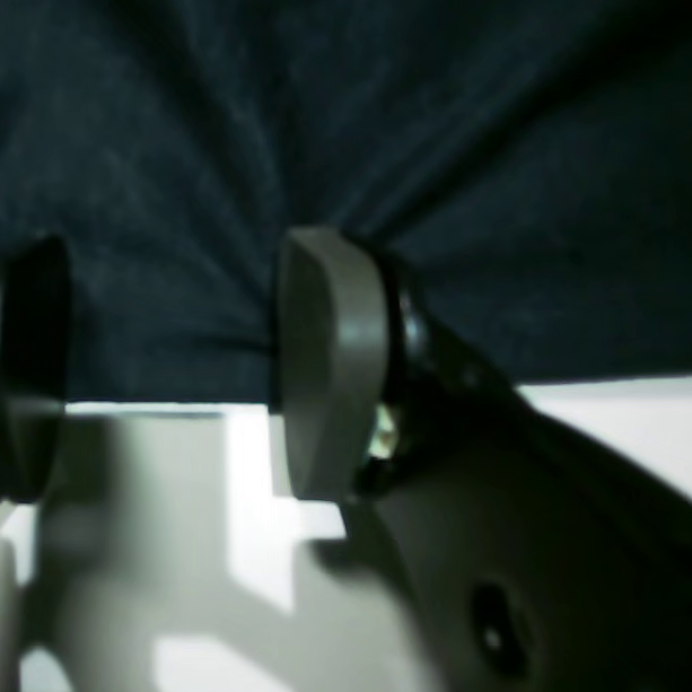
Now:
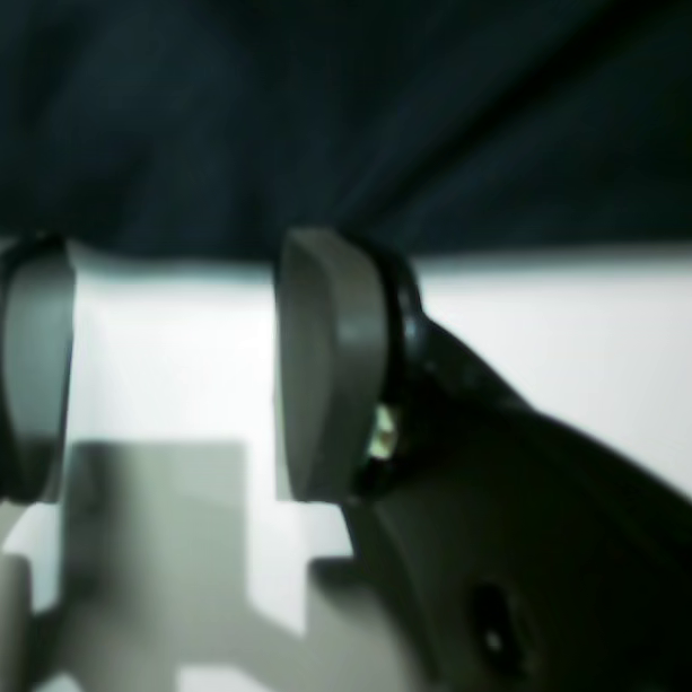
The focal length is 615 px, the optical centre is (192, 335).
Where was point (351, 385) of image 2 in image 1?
on the gripper
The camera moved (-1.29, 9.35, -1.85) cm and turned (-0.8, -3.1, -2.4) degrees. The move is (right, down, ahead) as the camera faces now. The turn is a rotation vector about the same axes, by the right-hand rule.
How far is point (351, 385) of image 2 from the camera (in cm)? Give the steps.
Match in image 1: it moves with the camera, so can't triangulate
Estimated depth ~ 7.9 cm
